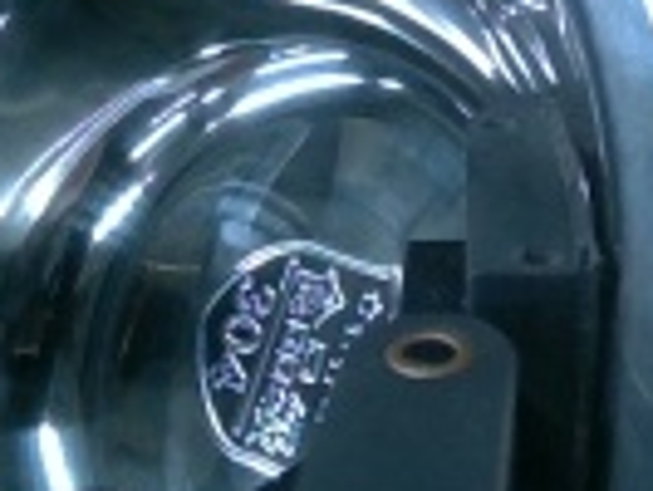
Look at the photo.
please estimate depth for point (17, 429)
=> 0.199 meters
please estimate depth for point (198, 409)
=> 0.186 meters
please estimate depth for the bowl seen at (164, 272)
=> 0.193 meters
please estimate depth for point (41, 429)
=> 0.199 meters
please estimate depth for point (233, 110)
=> 0.188 meters
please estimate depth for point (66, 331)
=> 0.199 meters
